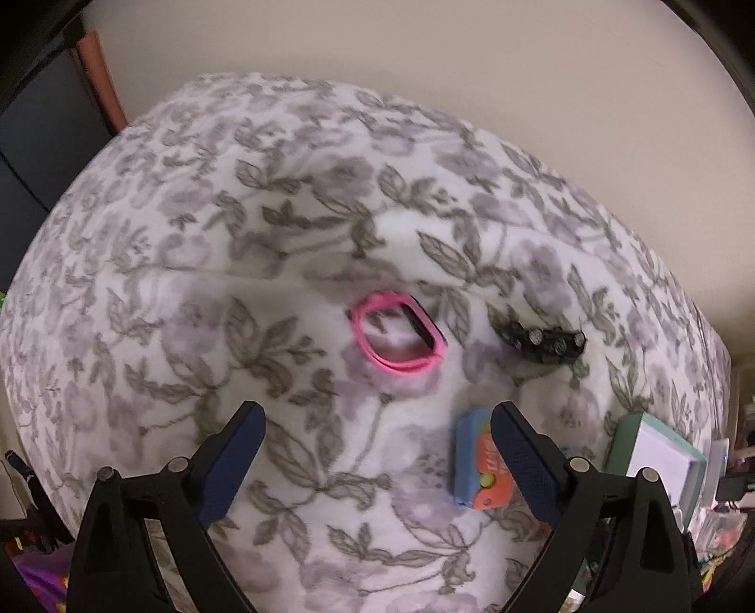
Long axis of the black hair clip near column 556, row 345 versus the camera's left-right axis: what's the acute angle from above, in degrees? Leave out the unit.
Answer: 12
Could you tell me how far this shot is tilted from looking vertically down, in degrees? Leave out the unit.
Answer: 22
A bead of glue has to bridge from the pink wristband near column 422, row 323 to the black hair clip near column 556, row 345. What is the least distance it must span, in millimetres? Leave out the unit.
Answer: 43
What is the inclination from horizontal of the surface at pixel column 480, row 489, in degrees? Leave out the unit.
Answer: 4
